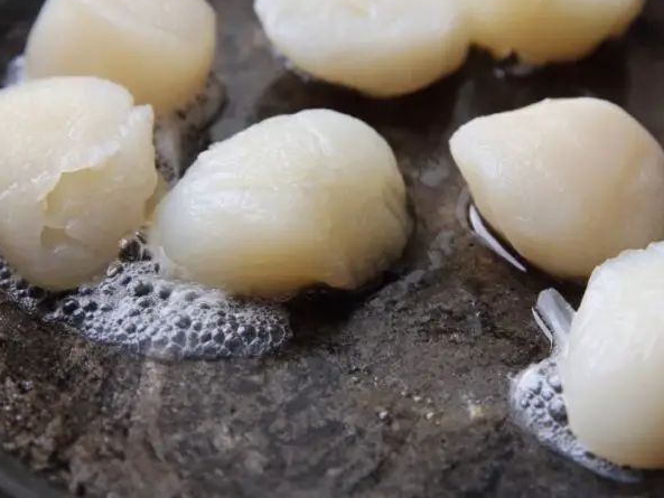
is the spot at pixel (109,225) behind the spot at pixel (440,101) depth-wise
no
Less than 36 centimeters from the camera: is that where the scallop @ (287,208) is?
yes
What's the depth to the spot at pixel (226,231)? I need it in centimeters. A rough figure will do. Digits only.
25
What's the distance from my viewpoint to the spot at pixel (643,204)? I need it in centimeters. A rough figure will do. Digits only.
26
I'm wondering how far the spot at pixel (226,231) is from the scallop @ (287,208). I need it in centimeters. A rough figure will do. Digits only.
1
